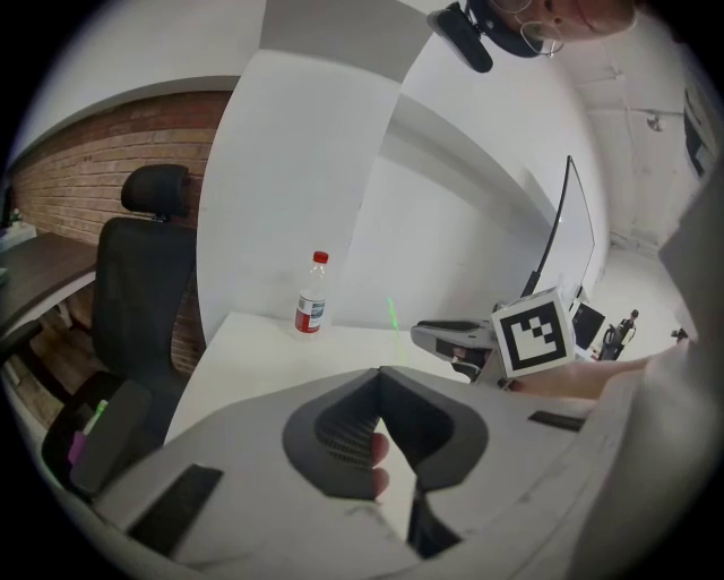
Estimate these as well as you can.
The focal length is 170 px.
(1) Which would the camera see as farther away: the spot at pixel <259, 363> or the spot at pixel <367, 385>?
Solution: The spot at pixel <259, 363>
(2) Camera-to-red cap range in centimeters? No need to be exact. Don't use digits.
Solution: Thirty-five centimetres
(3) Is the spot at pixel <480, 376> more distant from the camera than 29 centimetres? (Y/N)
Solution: N
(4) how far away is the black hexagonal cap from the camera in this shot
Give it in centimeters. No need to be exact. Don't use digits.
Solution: No black hexagonal cap in view
